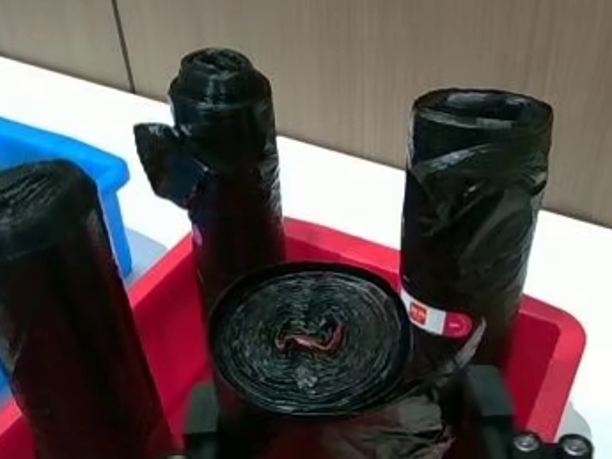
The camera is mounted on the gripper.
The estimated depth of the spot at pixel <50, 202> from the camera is one hundred ninety-two millimetres.
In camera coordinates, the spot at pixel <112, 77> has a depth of five hundred ninety-eight millimetres.
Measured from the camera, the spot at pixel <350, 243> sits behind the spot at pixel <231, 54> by fifty-four millimetres.
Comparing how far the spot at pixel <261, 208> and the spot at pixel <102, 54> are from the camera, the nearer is the spot at pixel <261, 208>.
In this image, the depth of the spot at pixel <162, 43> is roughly five hundred forty-five millimetres.
